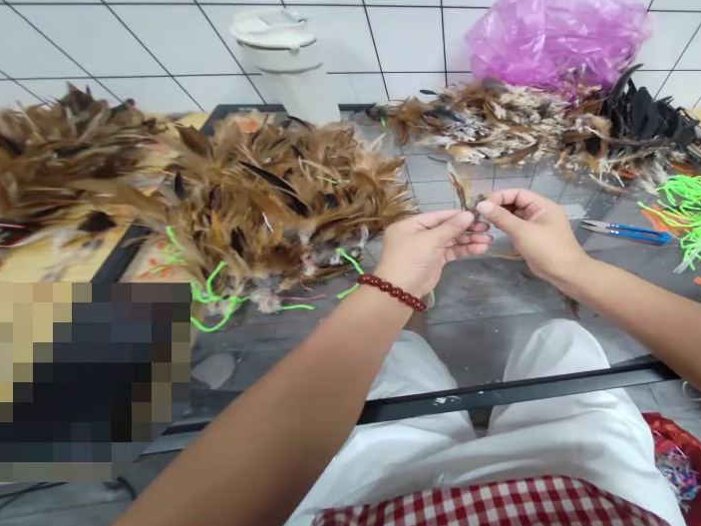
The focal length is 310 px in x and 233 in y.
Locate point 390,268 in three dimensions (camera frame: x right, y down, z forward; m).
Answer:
(0.032, 0.006, 0.269)

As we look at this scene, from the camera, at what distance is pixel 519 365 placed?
53.6 cm

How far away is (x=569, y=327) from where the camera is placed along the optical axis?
19.24 inches

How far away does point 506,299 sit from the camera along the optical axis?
101.9cm

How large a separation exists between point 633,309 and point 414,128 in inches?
17.94

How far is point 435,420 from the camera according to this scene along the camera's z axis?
0.47 metres

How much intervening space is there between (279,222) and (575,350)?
1.631ft

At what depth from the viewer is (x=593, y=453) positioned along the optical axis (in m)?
0.31

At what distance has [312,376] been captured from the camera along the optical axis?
0.24 meters

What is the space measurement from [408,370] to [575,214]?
77.2 cm

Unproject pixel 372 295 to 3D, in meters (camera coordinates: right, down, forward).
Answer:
(0.018, 0.033, 0.264)

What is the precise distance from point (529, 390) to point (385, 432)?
0.30m

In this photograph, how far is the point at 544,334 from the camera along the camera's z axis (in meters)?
0.52

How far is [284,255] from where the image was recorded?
335 millimetres

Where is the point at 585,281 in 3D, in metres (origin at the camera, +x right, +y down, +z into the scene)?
(0.181, 0.022, 0.209)

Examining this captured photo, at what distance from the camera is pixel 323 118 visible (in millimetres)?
504
